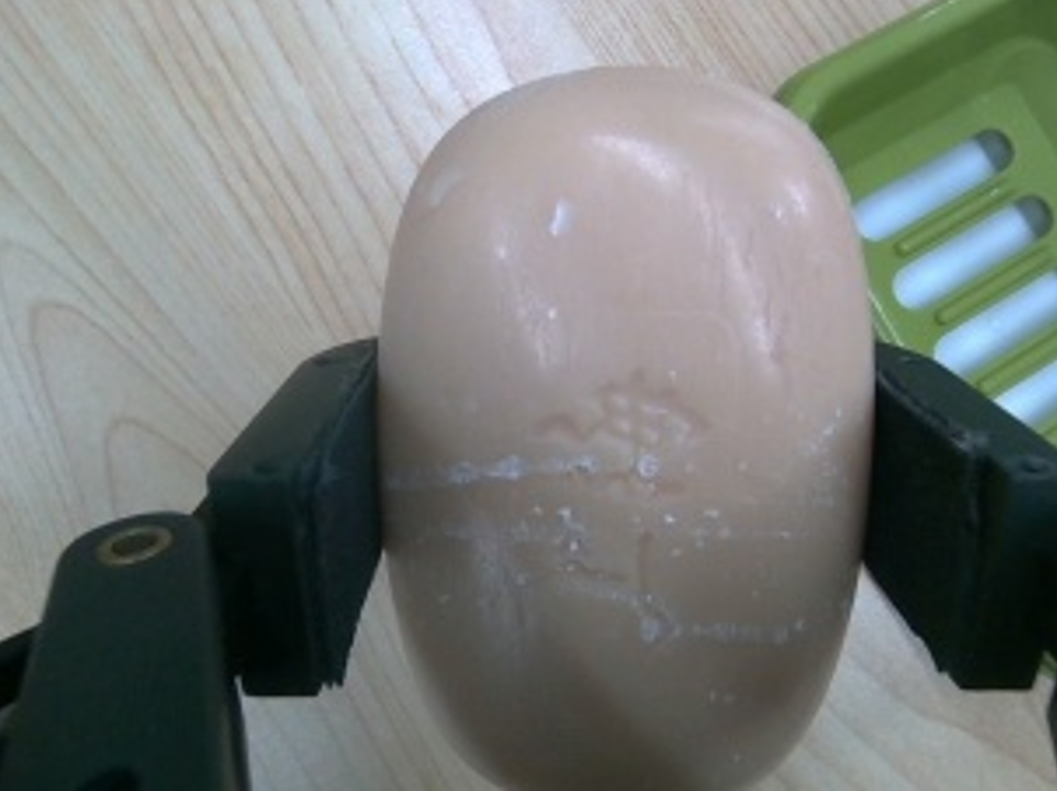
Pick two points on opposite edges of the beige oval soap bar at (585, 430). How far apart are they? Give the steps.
Actual span: about 5.7 cm
Edges: (379, 430), (869, 430)
Apparent span = 869 - 379 = 490 px
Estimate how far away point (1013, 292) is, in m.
0.17
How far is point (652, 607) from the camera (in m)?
0.08
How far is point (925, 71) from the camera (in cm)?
15.4
